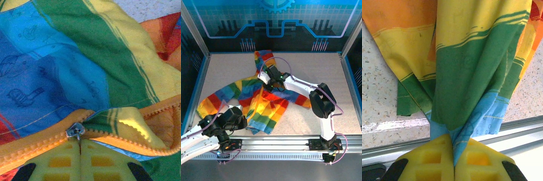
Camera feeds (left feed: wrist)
### Length of the straight line joining point (155, 120) and the orange zipper at (14, 150)?
A: 6.9 centimetres
B: 22.3 centimetres
C: 12.4 centimetres
C: 12.4 centimetres

### Point (7, 93) and the orange zipper at (14, 150): which one is nearer to the camera?
A: point (7, 93)
B: the orange zipper at (14, 150)
B: the orange zipper at (14, 150)

### Which has the lower depth value, point (115, 24) or point (34, 142)?
A: point (115, 24)
B: point (34, 142)
B: point (34, 142)

